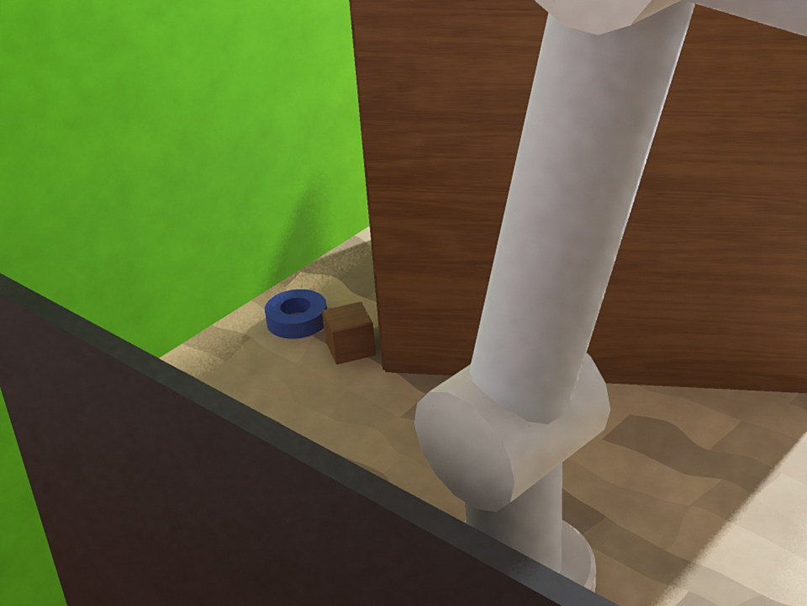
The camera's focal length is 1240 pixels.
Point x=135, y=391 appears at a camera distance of 0.957m.
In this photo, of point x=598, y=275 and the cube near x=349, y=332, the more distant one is the cube near x=349, y=332.
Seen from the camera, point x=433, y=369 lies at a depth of 1.211m.
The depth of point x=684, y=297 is 1.118m.
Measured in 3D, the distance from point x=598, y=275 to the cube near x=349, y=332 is 0.510m.
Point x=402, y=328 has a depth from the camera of 1.189m.
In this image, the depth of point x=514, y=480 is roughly 0.816m.
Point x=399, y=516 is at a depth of 0.789m.
